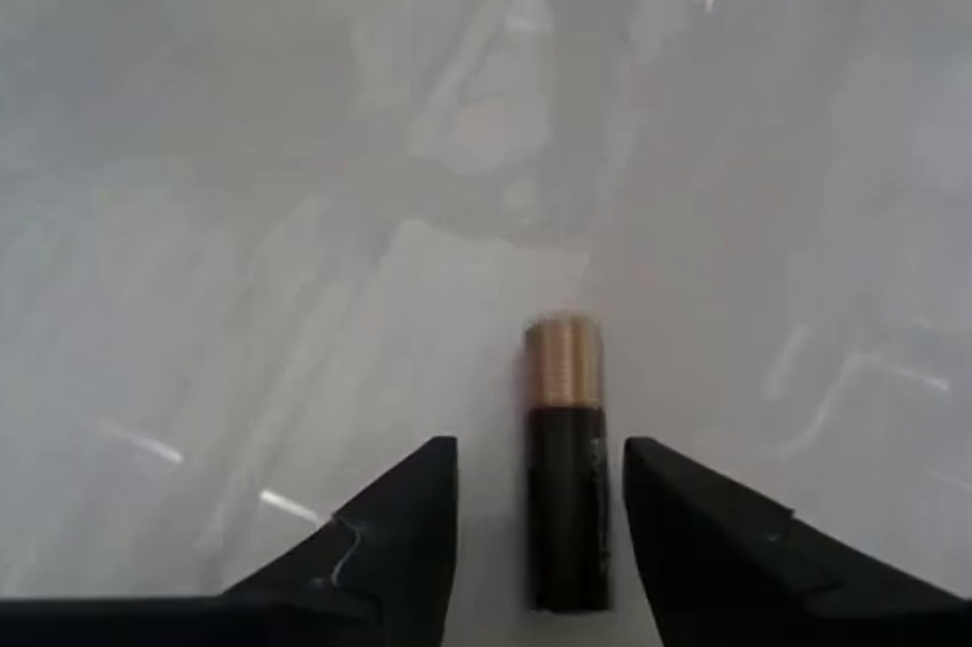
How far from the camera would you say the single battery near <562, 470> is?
~4 in
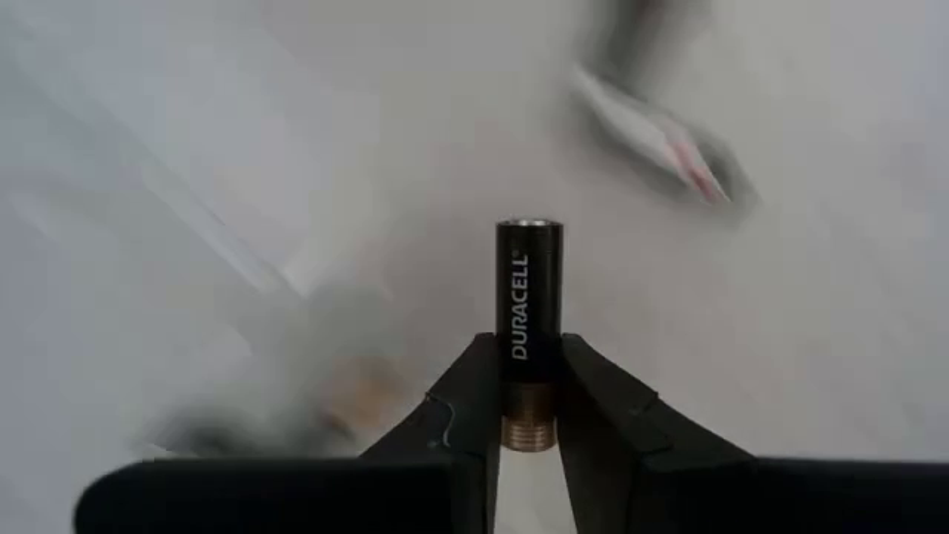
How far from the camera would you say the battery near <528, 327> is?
~4 in
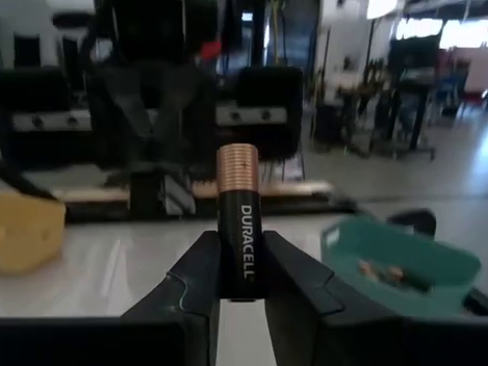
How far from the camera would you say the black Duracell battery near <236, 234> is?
~4 in
